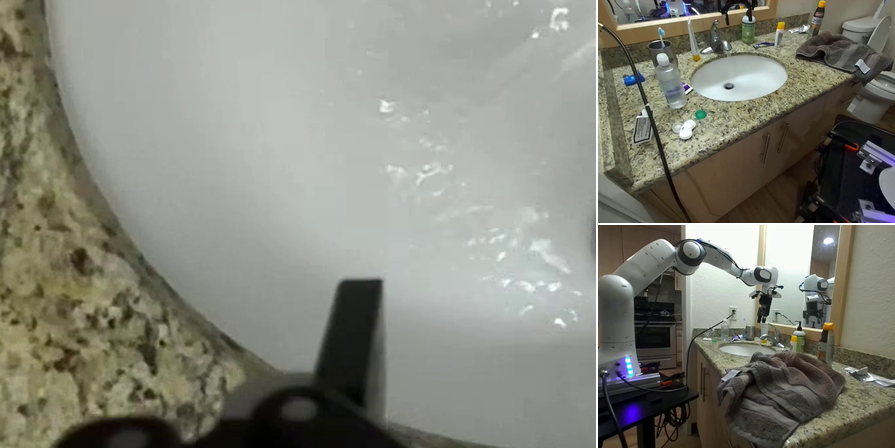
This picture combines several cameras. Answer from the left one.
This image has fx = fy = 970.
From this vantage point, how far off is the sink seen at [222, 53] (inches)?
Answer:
13.2 inches
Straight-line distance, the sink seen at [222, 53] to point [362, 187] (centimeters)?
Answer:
6.5 centimeters
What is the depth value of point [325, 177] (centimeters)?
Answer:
33.3 centimeters
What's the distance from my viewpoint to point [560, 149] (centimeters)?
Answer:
31.0 centimeters
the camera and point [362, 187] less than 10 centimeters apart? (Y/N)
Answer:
N
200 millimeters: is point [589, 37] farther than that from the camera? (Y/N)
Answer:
Y
